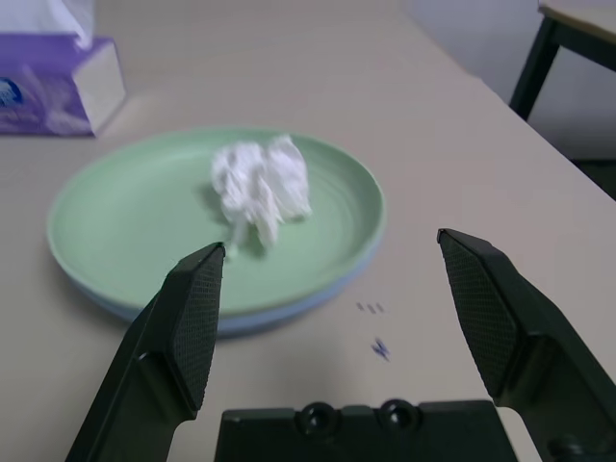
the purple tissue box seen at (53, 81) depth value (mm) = 304
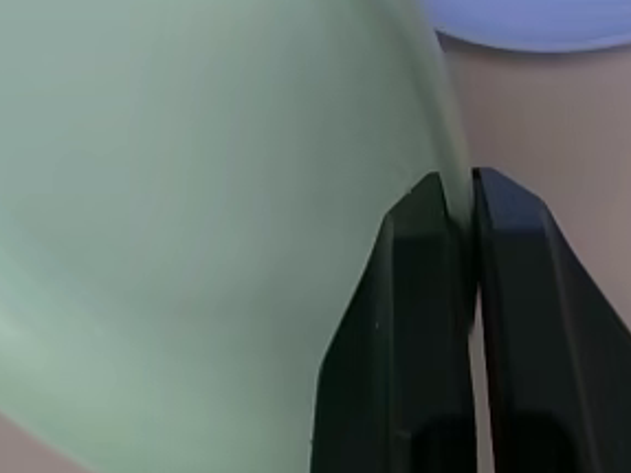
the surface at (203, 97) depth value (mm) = 156
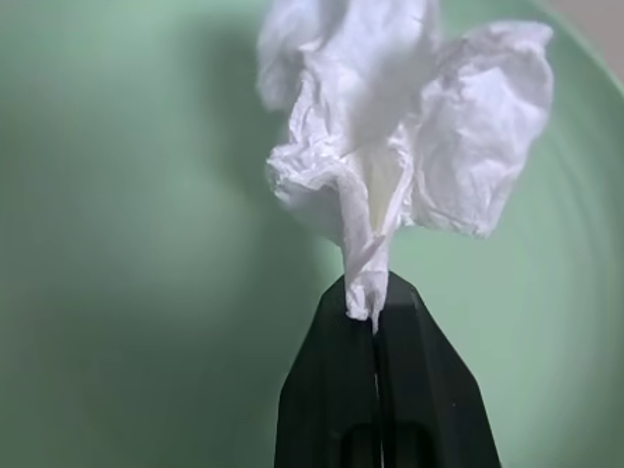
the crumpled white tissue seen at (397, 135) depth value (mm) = 108
